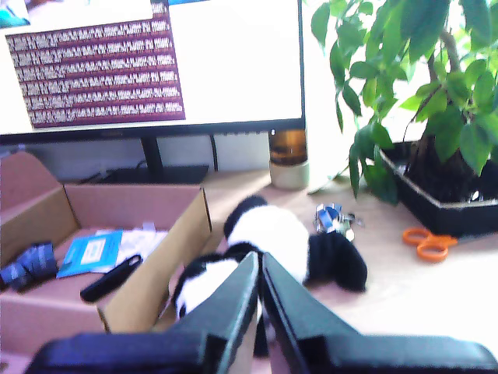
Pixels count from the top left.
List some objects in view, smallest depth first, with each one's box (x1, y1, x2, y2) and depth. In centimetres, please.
1. panda plush toy: [171, 196, 367, 357], 34.1 cm
2. black marker: [80, 255, 142, 302], 37.1 cm
3. orange scissors: [402, 228, 458, 263], 38.3 cm
4. blue packet: [57, 231, 122, 278], 43.2 cm
5. bunch of keys: [314, 204, 364, 242], 43.3 cm
6. open cardboard box: [0, 152, 212, 372], 43.4 cm
7. green potted plant: [311, 0, 498, 223], 47.9 cm
8. computer monitor: [0, 0, 305, 164], 48.5 cm

